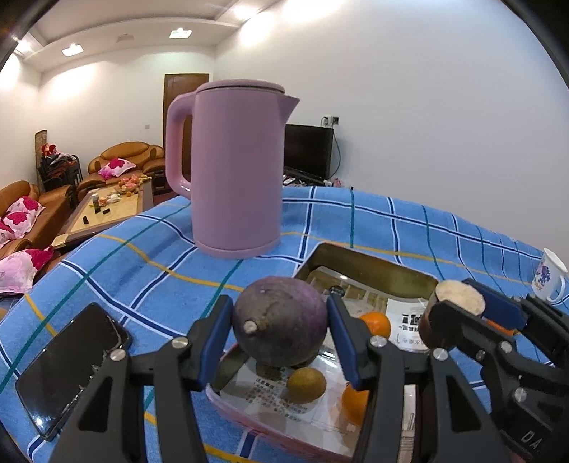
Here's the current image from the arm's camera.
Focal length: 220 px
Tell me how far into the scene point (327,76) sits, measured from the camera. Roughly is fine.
Around 158 cm.
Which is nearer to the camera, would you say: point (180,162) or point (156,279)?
Point (156,279).
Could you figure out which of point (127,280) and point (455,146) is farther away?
Point (455,146).
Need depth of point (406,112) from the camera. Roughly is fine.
Around 119 cm.
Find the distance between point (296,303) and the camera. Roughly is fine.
Around 10 cm.
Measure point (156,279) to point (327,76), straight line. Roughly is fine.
Around 206 cm.
